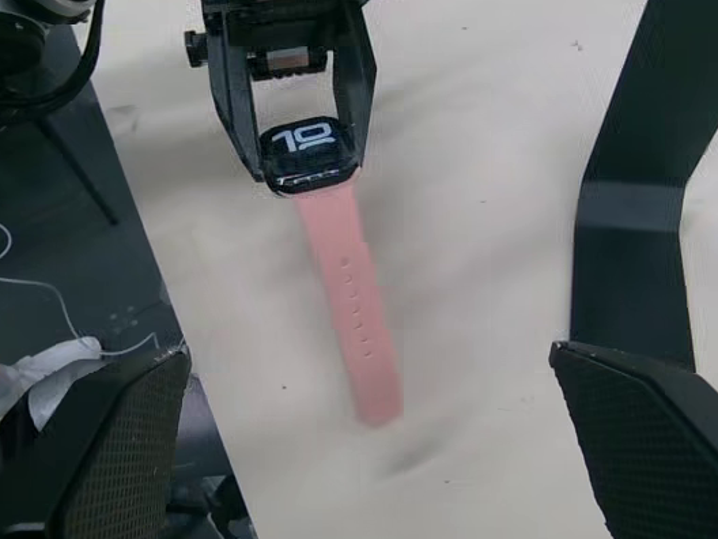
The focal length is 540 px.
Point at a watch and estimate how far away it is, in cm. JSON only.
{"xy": [309, 161], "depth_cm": 20.4}
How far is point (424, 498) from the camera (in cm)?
23.9
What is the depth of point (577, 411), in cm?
9.5
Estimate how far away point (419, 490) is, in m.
0.241
